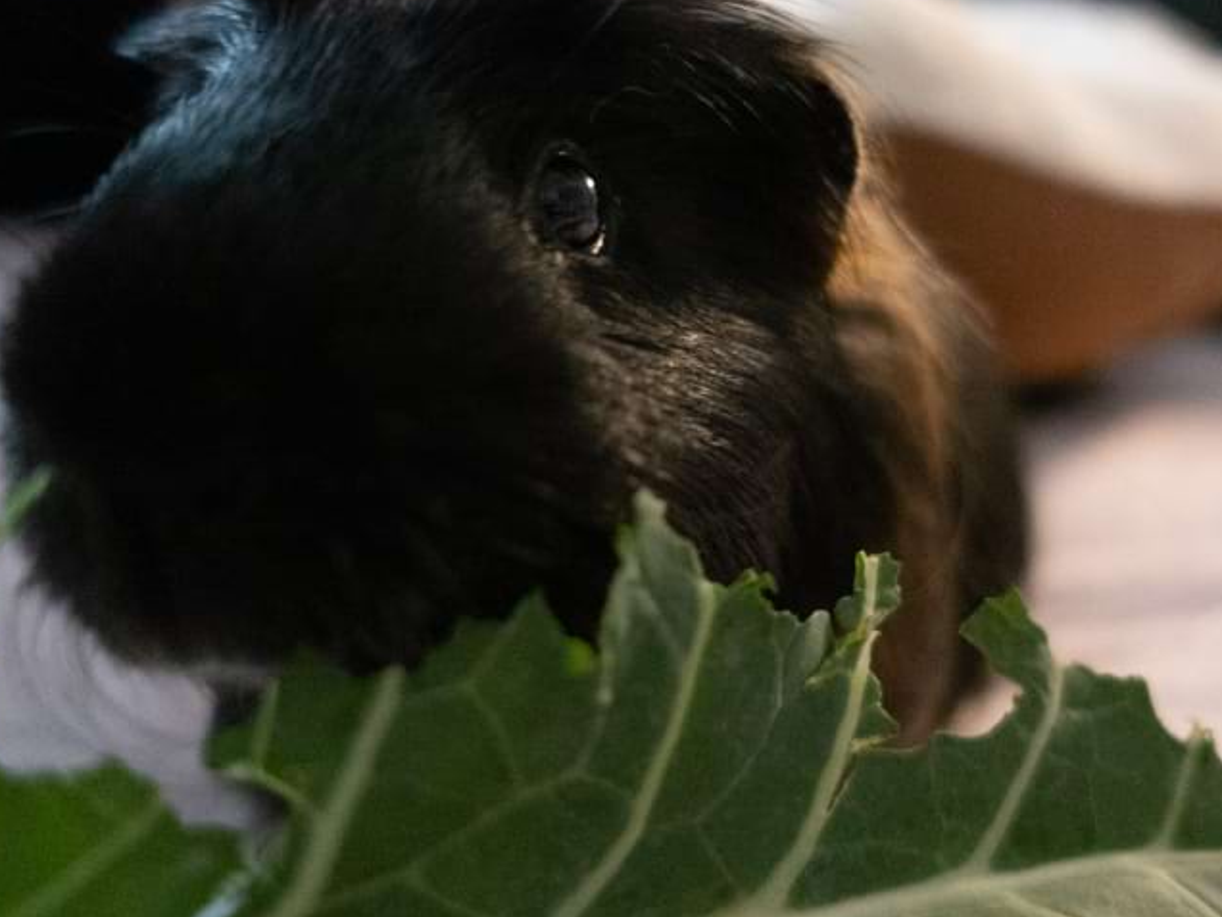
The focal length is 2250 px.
Depth-wise, point (20, 646) exceeds the black guinea pig at (483, 304) by 0.050 m.
From the camera, point (37, 118) is more distant than point (208, 619) by 0.095 m.
From the lens, point (650, 345) is about 0.292 m away.
Between point (20, 646) and the black guinea pig at (483, 304), the distance is 0.097 m.
The actual distance between point (650, 345) and point (208, 619) is close to 0.070 m.
